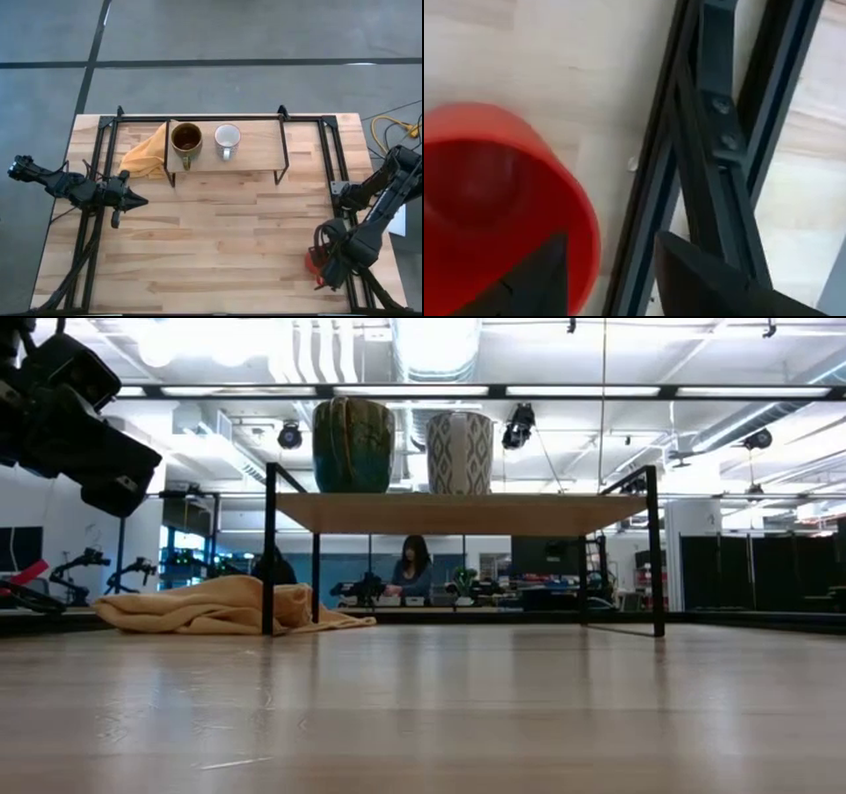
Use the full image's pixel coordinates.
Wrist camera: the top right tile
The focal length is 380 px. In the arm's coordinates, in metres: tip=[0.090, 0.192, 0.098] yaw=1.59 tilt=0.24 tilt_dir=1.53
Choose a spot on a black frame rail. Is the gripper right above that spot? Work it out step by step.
Black frame rail: pixel (704, 173)
Spot straight below the gripper: (604, 219)
Offset right in the picture ≈ 0.053 m
Offset up in the picture ≈ 0.002 m
Picture right, in the arm's axes = (cos(yaw), sin(yaw)) = (cos(1.59), sin(1.59)) = (-0.019, 1.000)
Picture up, in the arm's axes = (-sin(yaw), cos(yaw)) = (-1.000, -0.019)
Move = offset right × picture right + offset up × picture up = 0.053 × (-0.019, 1.000) + 0.002 × (-1.000, -0.019) = (-0.003, 0.053) m
Target = tip + move = (0.090, 0.192) + (-0.003, 0.053) = (0.087, 0.245) m
Length of the move = √((-0.003)² + 0.053²) = 0.053 m
Lined up (within 0.02 m)? 0.053 ≥ 0.02, so no
